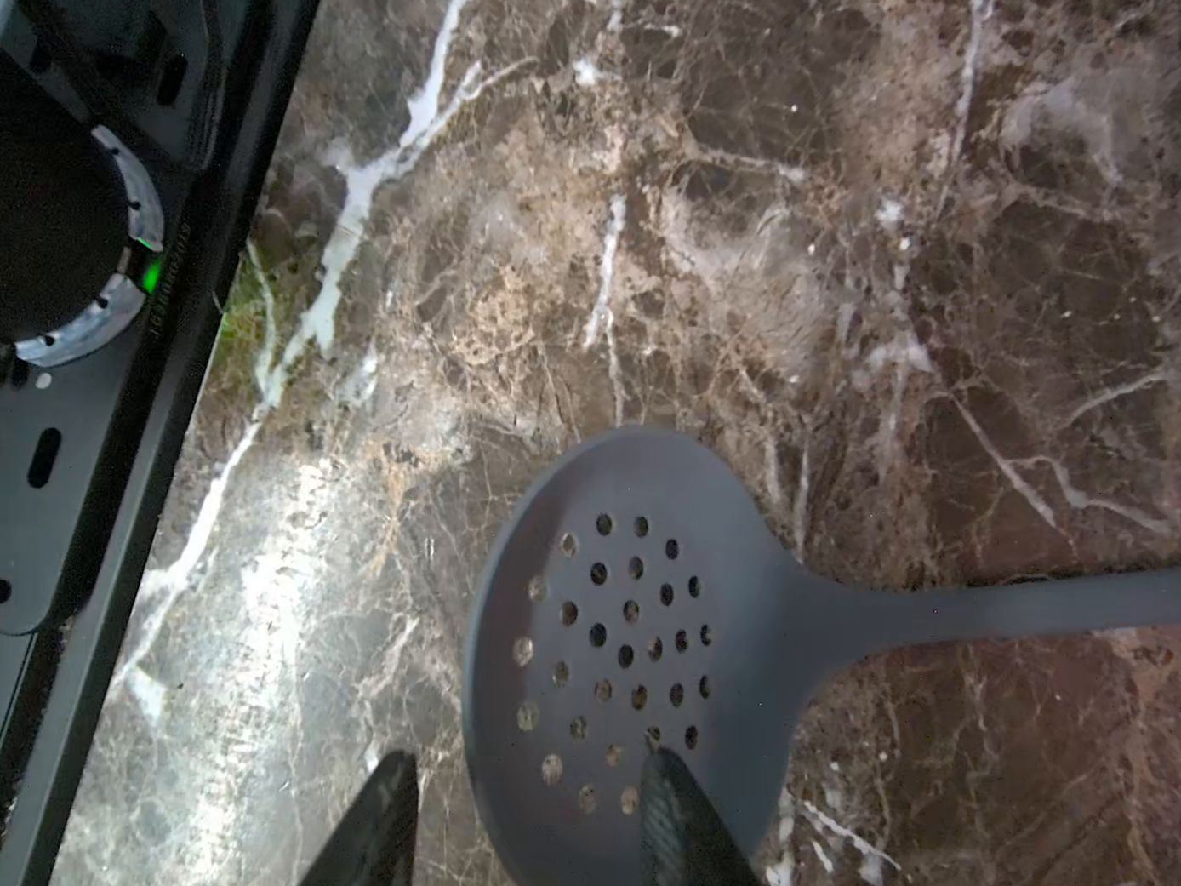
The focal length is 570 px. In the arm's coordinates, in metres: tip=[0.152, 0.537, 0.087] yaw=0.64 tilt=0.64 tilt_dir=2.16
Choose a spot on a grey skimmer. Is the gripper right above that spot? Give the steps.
Grey skimmer: at (624, 649)
Going straight down, the gripper lands at: (522, 734)
Offset right in the image ≈ 0.026 m
Offset up in the image ≈ 0.013 m
Image right, in the arm's axes = (cos(yaw), sin(yaw)) = (cos(0.64), sin(0.64)) = (0.802, 0.597)
Image up, in the arm's axes = (-sin(yaw), cos(yaw)) = (-0.597, 0.802)
Move = offset right · image right + offset up · image up = 0.026 · (0.802, 0.597) + 0.013 · (-0.597, 0.802) = (0.013, 0.026) m
Target = tip + move = (0.152, 0.537) + (0.013, 0.026) = (0.165, 0.563) m
Distance to move = √(0.013² + 0.026²) = 0.029 m
Lined up (within 0.02 m)? 0.029 ≥ 0.02, so no
